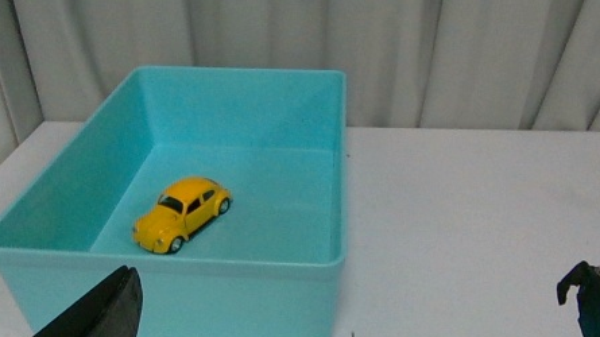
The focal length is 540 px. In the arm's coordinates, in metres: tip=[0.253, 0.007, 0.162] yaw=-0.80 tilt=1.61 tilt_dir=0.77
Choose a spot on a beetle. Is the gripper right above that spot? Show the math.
Beetle: at (181, 212)
Going straight down, the gripper lands: below the image
Error right in the image ≈ -0.108 m
Error up in the image ≈ 0.315 m
Image right, in the arm's axes = (cos(yaw), sin(yaw)) = (cos(-0.80), sin(-0.80)) = (0.697, -0.717)
Image up, in the arm's axes = (-sin(yaw), cos(yaw)) = (0.717, 0.697)
Move = error right × image right + error up × image up = -0.108 × (0.697, -0.717) + 0.315 × (0.717, 0.697) = (0.151, 0.297) m
New position = tip + move = (0.253, 0.007) + (0.151, 0.297) = (0.404, 0.304) m
Distance to move = √(0.151² + 0.297²) = 0.333 m
Lined up (within 0.02 m)? 0.333 ≥ 0.02, so no
